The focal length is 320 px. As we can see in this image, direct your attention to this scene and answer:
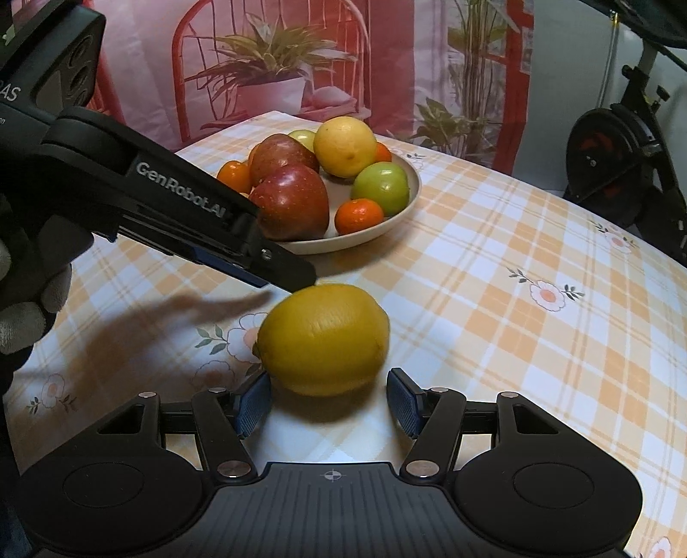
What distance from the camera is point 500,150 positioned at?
779 millimetres

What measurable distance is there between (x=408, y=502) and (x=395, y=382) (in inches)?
3.06

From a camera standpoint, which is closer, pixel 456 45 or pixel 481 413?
pixel 481 413

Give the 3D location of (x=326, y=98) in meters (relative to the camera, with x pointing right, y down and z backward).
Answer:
(-0.006, -0.439, -0.599)

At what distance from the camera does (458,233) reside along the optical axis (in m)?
0.254

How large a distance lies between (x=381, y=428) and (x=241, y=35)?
0.682 metres

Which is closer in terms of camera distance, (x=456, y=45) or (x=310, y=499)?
(x=310, y=499)

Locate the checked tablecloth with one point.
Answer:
(515, 241)

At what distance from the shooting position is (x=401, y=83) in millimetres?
609

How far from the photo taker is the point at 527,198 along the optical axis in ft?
0.963

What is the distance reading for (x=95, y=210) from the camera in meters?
0.103

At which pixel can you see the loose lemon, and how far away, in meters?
(323, 339), 0.118 meters

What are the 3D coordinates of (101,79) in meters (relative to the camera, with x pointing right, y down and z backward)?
(-0.459, -0.445, -0.401)

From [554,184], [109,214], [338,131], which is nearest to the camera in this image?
[109,214]

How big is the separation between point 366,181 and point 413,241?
0.200ft

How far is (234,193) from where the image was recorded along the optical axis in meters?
0.102

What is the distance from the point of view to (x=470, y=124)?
0.706 m

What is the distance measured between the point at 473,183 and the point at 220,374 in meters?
0.315

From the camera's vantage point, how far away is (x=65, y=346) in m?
0.201
